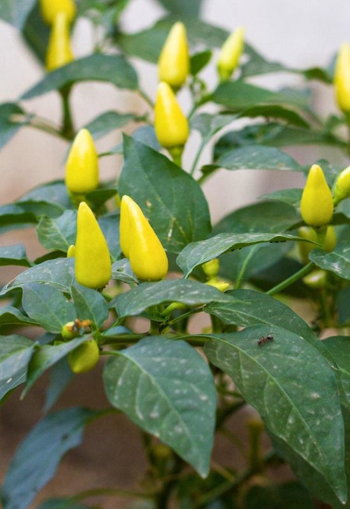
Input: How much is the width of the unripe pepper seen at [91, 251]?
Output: 1.2 cm
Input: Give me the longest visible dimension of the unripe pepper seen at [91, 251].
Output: 3.2 cm
